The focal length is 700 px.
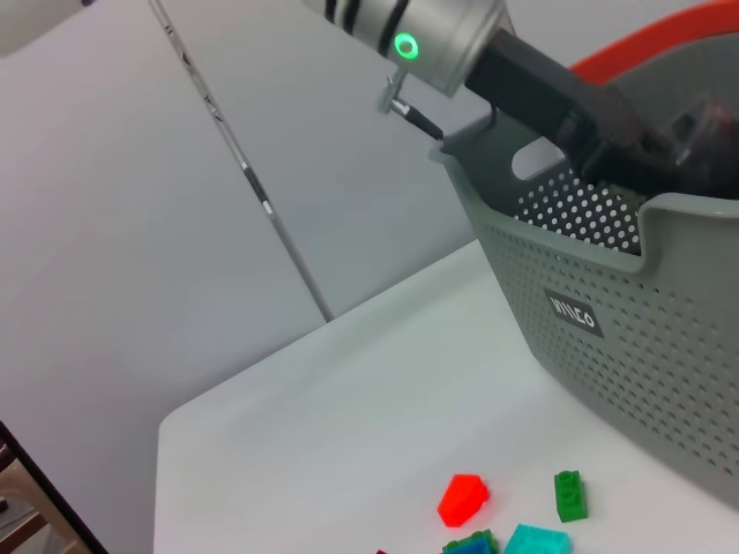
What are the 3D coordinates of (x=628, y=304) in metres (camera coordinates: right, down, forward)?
(0.125, 0.012, 0.348)

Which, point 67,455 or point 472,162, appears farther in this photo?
point 67,455

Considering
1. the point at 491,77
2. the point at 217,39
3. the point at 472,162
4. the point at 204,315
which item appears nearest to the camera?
the point at 491,77

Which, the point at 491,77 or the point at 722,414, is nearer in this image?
the point at 722,414

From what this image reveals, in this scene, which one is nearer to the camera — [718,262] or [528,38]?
[718,262]

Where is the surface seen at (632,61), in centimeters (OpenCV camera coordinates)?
(20.2, -17.3, 55.9)

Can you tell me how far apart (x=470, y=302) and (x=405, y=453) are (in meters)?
0.21

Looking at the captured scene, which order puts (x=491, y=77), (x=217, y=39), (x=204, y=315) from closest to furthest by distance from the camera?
1. (x=491, y=77)
2. (x=217, y=39)
3. (x=204, y=315)

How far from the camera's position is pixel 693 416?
354 mm

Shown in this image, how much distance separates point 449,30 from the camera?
0.42 m

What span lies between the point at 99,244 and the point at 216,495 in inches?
12.55

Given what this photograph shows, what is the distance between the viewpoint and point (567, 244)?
0.37m

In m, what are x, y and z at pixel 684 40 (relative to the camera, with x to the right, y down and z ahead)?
(0.240, -0.187, 0.552)

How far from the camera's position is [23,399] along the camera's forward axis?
816 millimetres

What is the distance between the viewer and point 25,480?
5.865 feet

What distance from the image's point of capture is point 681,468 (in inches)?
15.67

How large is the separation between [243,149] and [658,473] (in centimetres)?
53.7

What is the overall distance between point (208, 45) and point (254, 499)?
454 millimetres

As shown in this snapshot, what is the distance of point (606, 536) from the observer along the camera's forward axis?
1.311 feet

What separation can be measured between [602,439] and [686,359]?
15.1 centimetres

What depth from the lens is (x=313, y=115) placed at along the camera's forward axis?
0.78m

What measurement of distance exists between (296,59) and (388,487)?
46.3 centimetres

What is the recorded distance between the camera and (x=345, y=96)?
77.7 centimetres
